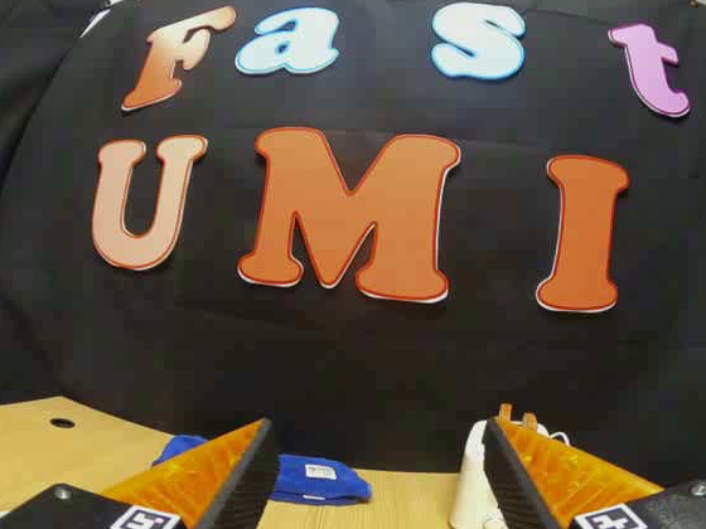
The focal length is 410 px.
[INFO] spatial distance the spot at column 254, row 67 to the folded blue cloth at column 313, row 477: 35.7 inches
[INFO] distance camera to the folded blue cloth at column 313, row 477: 22.0 inches
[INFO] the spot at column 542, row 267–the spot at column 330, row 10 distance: 31.1 inches
